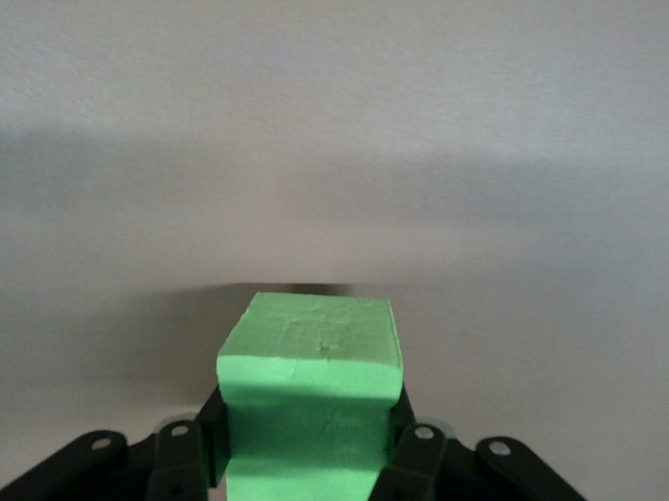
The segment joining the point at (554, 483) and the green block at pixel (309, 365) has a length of 70 mm.
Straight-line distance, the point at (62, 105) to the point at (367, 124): 131 mm.
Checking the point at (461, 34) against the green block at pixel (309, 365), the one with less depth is the green block at pixel (309, 365).
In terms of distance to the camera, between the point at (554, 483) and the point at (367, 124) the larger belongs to the point at (367, 124).
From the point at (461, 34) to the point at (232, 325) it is 177 mm.
